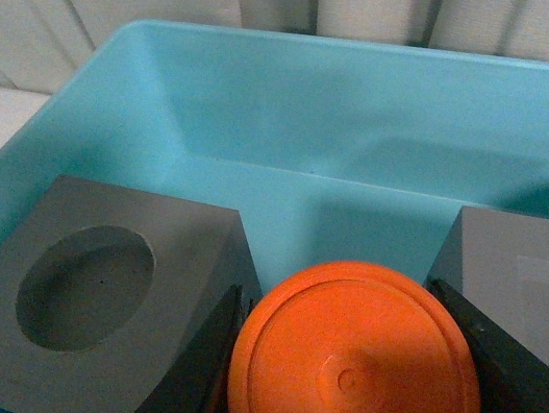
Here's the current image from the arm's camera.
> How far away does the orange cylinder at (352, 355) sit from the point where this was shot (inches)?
About 3.1 inches.
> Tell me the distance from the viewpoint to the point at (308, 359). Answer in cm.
Roughly 8.0 centimeters.
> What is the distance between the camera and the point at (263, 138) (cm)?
It's roughly 28.1 centimeters from the lens.
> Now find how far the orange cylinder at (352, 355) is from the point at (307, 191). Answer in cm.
About 21.0 centimeters.
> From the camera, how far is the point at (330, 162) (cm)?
Roughly 28.0 centimeters.
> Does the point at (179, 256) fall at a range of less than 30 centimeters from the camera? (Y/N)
Y
